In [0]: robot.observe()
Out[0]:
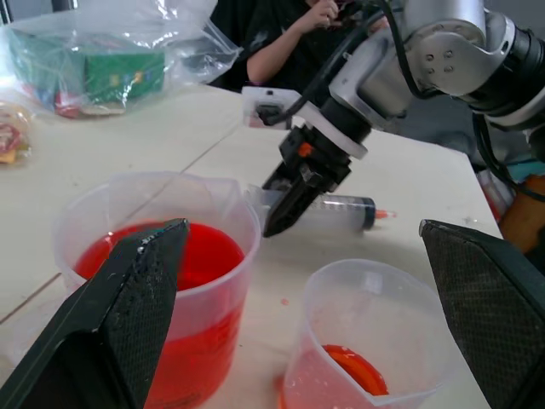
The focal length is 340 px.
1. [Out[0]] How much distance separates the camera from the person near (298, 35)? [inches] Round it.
Roughly 38 in
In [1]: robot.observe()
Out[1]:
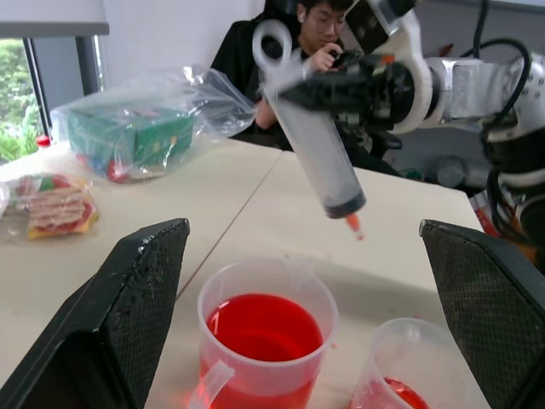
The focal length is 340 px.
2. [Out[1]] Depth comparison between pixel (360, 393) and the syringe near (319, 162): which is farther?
The syringe near (319, 162)
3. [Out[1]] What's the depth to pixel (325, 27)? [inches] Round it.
Roughly 39 in
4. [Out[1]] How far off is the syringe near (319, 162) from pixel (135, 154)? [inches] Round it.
Roughly 14 in
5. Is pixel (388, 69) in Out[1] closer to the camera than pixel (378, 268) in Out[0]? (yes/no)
No
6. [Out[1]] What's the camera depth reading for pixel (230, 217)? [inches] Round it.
Roughly 20 in
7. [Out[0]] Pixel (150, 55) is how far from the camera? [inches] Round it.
Roughly 21 in
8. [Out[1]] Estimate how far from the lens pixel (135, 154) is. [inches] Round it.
Roughly 21 in
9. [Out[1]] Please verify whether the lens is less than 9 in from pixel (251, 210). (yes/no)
No
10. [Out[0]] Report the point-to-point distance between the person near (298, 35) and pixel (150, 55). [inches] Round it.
Roughly 22 in
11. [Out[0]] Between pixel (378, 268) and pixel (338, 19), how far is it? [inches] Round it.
Roughly 37 in
